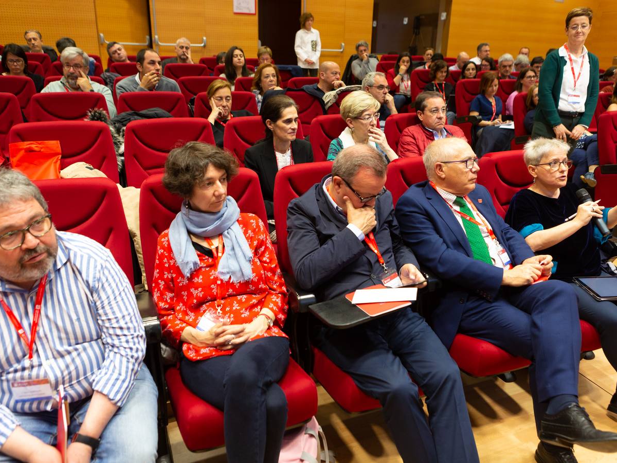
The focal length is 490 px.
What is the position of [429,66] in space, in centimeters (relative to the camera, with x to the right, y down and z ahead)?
(152, -206, 614)

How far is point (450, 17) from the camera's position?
9.83m

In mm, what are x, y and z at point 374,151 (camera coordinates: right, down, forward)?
(224, -274, 1677)

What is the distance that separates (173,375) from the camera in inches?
57.5

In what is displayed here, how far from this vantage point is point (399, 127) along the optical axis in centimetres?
319

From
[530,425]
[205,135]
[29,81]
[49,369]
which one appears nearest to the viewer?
[49,369]

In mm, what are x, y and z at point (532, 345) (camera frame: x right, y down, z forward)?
(719, 365, 1570)

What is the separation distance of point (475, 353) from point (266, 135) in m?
1.60

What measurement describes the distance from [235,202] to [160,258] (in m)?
0.32

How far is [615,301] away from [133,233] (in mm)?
1776

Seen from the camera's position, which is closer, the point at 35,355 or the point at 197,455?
the point at 35,355

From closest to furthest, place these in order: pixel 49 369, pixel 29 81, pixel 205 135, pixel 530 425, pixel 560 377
pixel 49 369 < pixel 560 377 < pixel 530 425 < pixel 205 135 < pixel 29 81

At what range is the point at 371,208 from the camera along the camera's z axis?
169 centimetres

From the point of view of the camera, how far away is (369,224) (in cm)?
162

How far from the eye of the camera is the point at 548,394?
1481 mm

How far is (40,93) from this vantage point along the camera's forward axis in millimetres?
3270

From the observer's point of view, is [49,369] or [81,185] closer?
[49,369]

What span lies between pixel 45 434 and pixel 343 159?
1.16 metres

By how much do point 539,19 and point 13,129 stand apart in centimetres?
1117

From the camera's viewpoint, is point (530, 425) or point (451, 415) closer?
point (451, 415)

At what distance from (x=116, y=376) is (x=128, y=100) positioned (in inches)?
103

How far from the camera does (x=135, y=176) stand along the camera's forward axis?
8.44ft

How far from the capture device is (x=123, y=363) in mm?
1261
